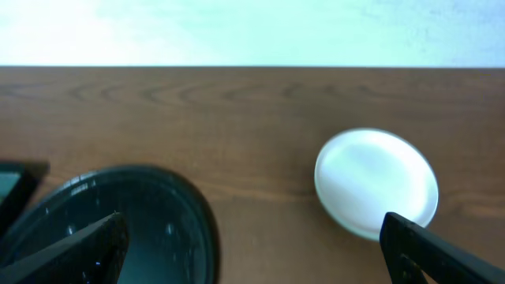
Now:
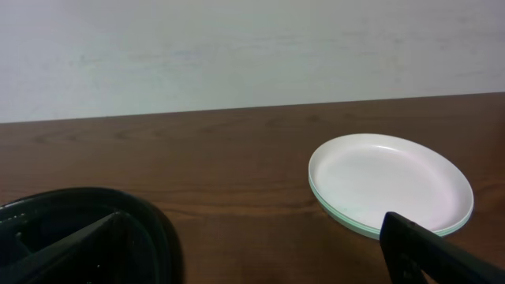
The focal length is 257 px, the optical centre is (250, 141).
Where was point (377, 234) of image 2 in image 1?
[356, 230]
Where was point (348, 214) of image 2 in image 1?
[339, 208]
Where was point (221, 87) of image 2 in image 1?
[241, 47]
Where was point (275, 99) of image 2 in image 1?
[295, 61]
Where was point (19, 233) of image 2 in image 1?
[97, 200]
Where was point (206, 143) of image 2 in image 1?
[228, 115]
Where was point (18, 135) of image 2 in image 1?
[52, 84]
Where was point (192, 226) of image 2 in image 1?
[223, 205]
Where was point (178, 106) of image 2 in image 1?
[198, 62]
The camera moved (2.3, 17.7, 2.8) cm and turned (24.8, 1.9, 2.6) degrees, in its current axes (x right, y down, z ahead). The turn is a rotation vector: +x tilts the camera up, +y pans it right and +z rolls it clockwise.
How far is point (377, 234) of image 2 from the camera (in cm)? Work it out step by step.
Match in image 1: (356, 230)
Lens distortion: small
Corrected for the turn = (356, 230) rotated by (-24.8, -1.9, -2.6) degrees = (384, 378)
Disparity in y = 378 - 234 = 144 px
Pixels from centre = 378 - 141 = 237 px
Depth = (focal length * move down - pixels from centre * move ahead) / disparity = (257 * 17.7 - 237 * 2.8) / 144 = (4548.9 - 663.6) / 144 = 3885.3 / 144 = 27.0 cm
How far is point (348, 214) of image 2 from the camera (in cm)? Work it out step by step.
Match in image 1: (339, 208)
Lens distortion: small
Corrected for the turn = (339, 208) rotated by (-24.8, -1.9, -2.6) degrees = (356, 345)
Disparity in y = 345 - 214 = 131 px
Pixels from centre = 345 - 141 = 204 px
Depth = (focal length * move down - pixels from centre * move ahead) / disparity = (257 * 17.7 - 204 * 2.8) / 131 = (4548.9 - 571.2) / 131 = 3977.7 / 131 = 30.4 cm
